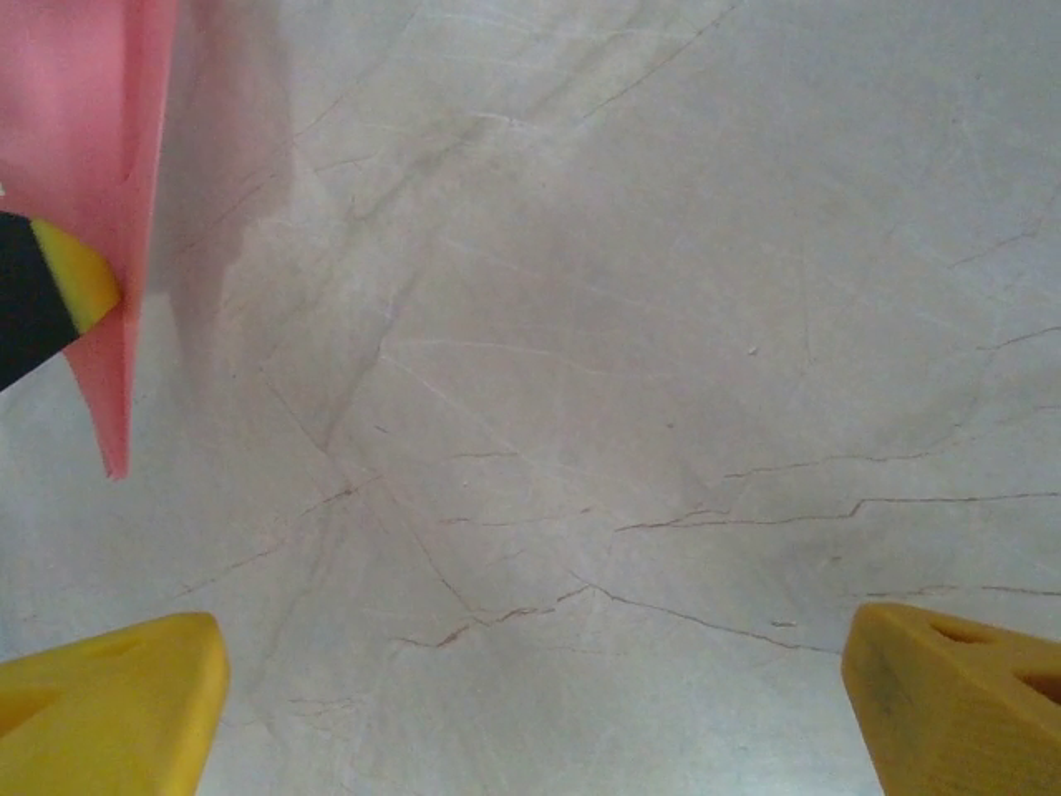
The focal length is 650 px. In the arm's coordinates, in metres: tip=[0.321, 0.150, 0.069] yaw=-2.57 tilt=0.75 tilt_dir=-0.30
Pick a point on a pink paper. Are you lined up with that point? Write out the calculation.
Pink paper: pixel (83, 62)
Going straight down, the gripper lands at: (671, 579)
Gap right in the image ≈ -0.199 m
Gap up in the image ≈ 0.171 m
Image right, in the arm's axes = (cos(yaw), sin(yaw)) = (cos(-2.57), sin(-2.57)) = (-0.841, -0.541)
Image up, in the arm's axes = (-sin(yaw), cos(yaw)) = (0.541, -0.841)
Move = gap right × image right + gap up × image up = -0.199 × (-0.841, -0.541) + 0.171 × (0.541, -0.841) = (0.260, -0.036) m
Target = tip + move = (0.321, 0.150) + (0.260, -0.036) = (0.581, 0.114) m
Length of the move = √(0.260² + (-0.036)²) = 0.262 m
Lined up (within 0.02 m)? 0.262 ≥ 0.02, so no
